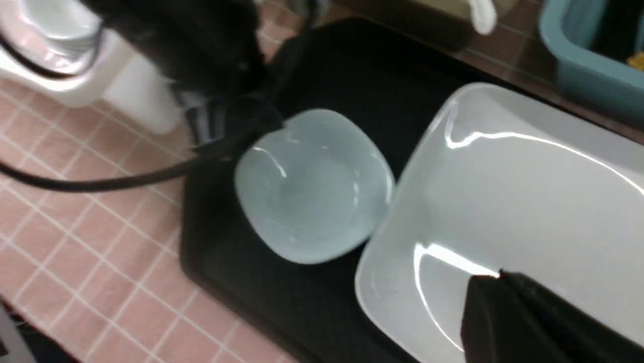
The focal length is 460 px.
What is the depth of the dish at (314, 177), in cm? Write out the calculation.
True size ≈ 12.7 cm
Opposite edges: (254, 229), (375, 146)
Size in the image = √((375 - 254)² + (229 - 146)²) = 147 px
Depth = focal length × true size / size in the image = 460 × 12.7 / 147 = 39.7 cm
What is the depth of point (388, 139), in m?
0.423
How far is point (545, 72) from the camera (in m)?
0.430
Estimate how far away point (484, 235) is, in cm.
38.2
